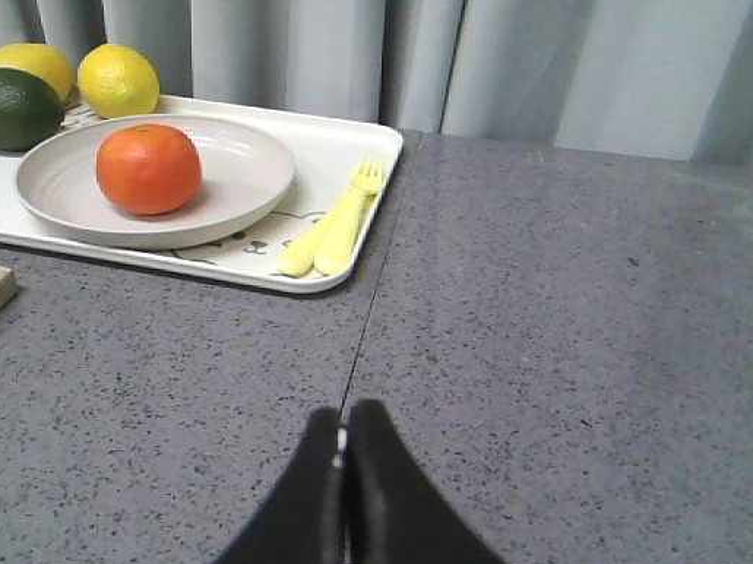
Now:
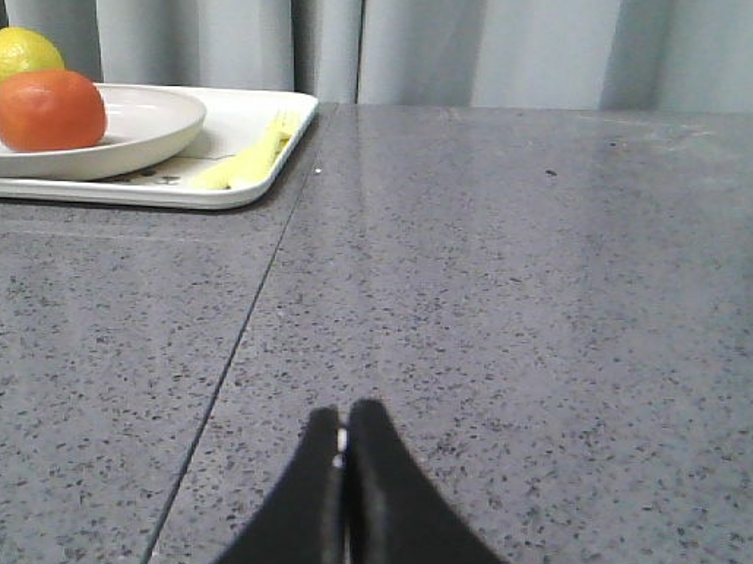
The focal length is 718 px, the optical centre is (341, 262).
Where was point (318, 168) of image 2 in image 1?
[399, 236]
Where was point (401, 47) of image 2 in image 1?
[492, 82]
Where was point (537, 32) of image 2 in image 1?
[636, 77]
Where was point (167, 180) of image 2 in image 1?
[255, 247]
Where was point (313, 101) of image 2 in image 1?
[398, 140]
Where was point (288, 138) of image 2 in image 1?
[373, 197]
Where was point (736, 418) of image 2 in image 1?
out of view
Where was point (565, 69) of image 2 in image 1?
[661, 116]
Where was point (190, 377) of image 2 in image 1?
hidden
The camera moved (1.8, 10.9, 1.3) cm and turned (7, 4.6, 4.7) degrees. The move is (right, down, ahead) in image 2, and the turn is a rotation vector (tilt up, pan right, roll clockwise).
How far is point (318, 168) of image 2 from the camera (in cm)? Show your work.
Match in image 1: (399, 236)
Lens distortion: small
Corrected for the turn = (399, 236) rotated by (-7, -4.6, -4.7) degrees = (343, 321)
Shift in y = 321 - 168 = 153 px
Pixels from centre = 321 - 262 = 59 px
Depth = (focal length · move down - pixels from centre · move ahead) / shift = (718 · 10.9 - 59 · 1.3) / 153 = (7826.2 - 76.7) / 153 = 7749.5 / 153 = 50.7 cm
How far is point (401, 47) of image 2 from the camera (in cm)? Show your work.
Match in image 1: (492, 82)
Lens distortion: small
Corrected for the turn = (492, 82) rotated by (-7, -4.6, -4.7) degrees = (419, 166)
Shift in y = 166 - 47 = 119 px
Pixels from centre = 166 - 262 = -96 px
Depth = (focal length · move down - pixels from centre · move ahead) / shift = (718 · 10.9 - (-96) · 1.3) / 119 = (7826.2 - (-124.8)) / 119 = 7951 / 119 = 66.8 cm
